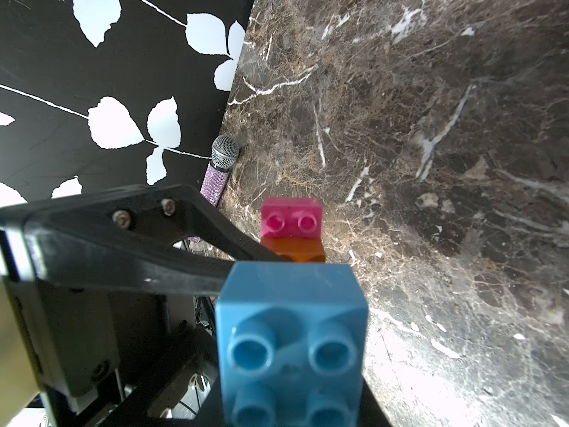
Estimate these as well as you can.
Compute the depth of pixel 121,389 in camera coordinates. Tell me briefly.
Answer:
The depth is 11.9cm.
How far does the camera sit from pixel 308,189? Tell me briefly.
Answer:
About 30.3cm.
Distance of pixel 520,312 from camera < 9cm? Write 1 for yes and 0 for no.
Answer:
0
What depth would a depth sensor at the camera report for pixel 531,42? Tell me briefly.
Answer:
Somewhere near 15.6cm.
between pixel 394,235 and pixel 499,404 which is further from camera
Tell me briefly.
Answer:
Pixel 394,235.
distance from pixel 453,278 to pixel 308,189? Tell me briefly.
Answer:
Estimated: 17.6cm.
